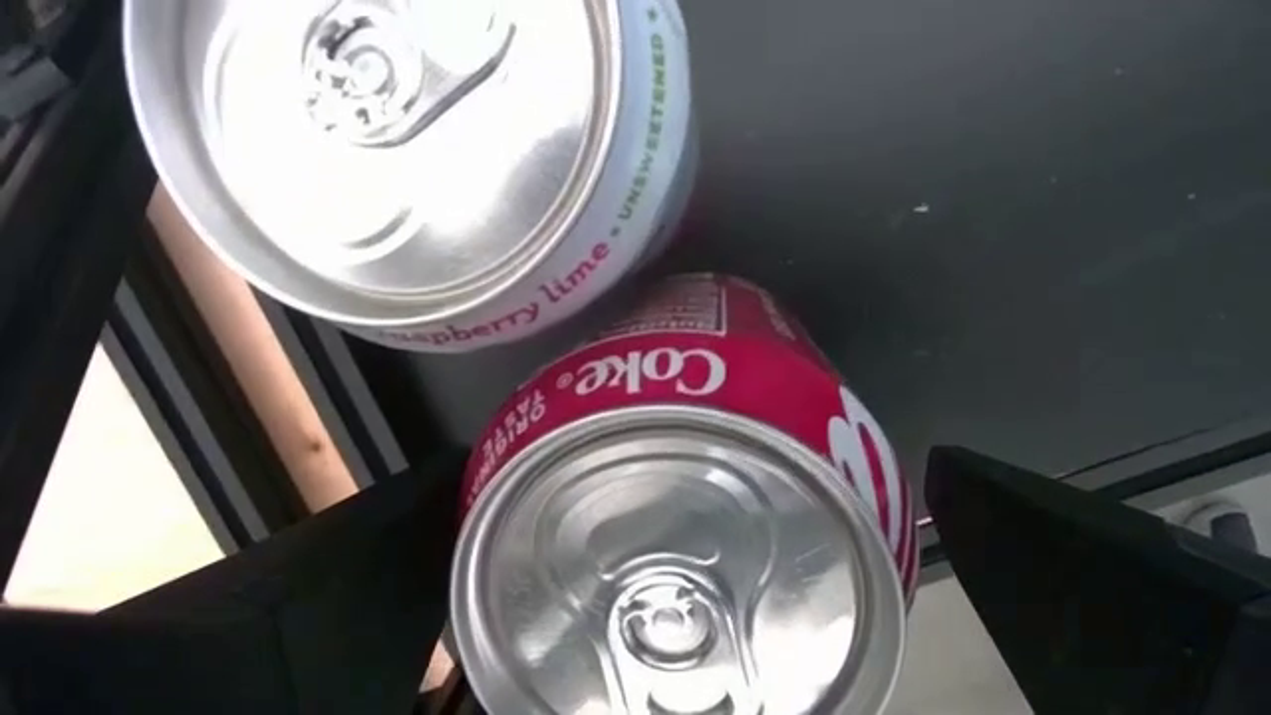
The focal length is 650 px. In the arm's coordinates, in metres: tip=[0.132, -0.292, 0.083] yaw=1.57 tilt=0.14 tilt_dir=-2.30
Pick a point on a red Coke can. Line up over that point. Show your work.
Red Coke can: at (686, 537)
Spot straight below the gripper: (700, 476)
Gap right in the image ≈ -0.001 m
Gap up in the image ≈ 0.007 m (as if seen from straight overhead; perspective puts the point's pixel below the landing spot)
Image right, in the arm's axes = (cos(yaw), sin(yaw)) = (cos(1.57), sin(1.57)) = (0.001, 1.000)
Image up, in the arm's axes = (-sin(yaw), cos(yaw)) = (-1.000, 0.001)
Move = gap right * image right + gap up * image up = -0.001 * (0.001, 1.000) + 0.007 * (-1.000, 0.001) = (-0.007, -0.001) m
New position = tip + move = (0.132, -0.292) + (-0.007, -0.001) = (0.125, -0.293) m
Length of the move = sqrt((-0.007)^2 + (-0.001)^2) = 0.007 m
Lined up to begin with (within 0.02 m)? 0.007 < 0.02, so yes
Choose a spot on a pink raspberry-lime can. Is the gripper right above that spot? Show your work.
Pink raspberry-lime can: at (410, 147)
Spot straight below the gripper: (700, 476)
Gap right in the image ≈ -0.031 m
Gap up in the image ≈ 0.052 m
Image right, in the arm's axes = (cos(yaw), sin(yaw)) = (cos(1.57), sin(1.57)) = (0.001, 1.000)
Image up, in the arm's axes = (-sin(yaw), cos(yaw)) = (-1.000, 0.001)
Move = gap right * image right + gap up * image up = -0.031 * (0.001, 1.000) + 0.052 * (-1.000, 0.001) = (-0.052, -0.031) m
New position = tip + move = (0.132, -0.292) + (-0.052, -0.031) = (0.080, -0.323) m
Length of the move = sqrt((-0.052)^2 + (-0.031)^2) = 0.061 m
Lined up (within 0.02 m)? 0.061 >= 0.02, so no
